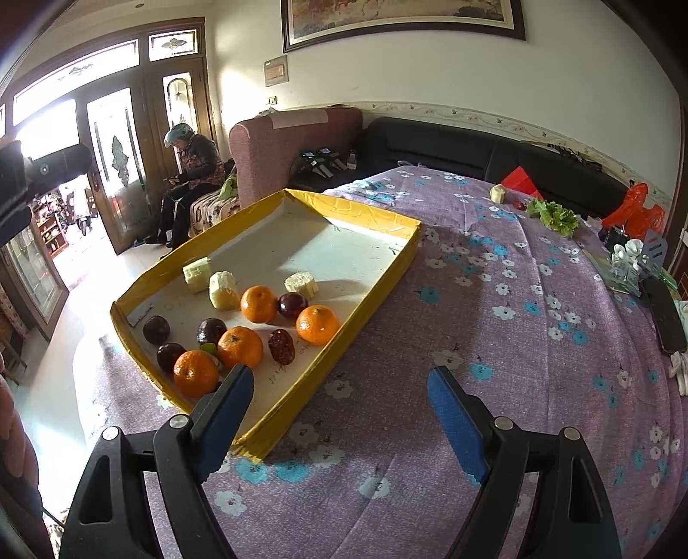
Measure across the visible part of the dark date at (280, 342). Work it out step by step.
Actual size ≈ 3.0 cm
Edge pixels: (276, 329), (287, 364)
Apparent size = √((287 - 276)² + (364 - 329)²) = 37 px
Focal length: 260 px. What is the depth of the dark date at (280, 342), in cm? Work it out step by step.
Distance from the camera = focal length × actual size / apparent size = 260 × 3.0 / 37 = 21.1 cm
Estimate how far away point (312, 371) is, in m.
0.16
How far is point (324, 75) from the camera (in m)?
1.52
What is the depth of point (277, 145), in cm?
117.3
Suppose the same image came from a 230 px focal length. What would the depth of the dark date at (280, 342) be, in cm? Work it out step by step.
Distance from the camera = focal length × actual size / apparent size = 230 × 3.0 / 37 = 18.6 cm
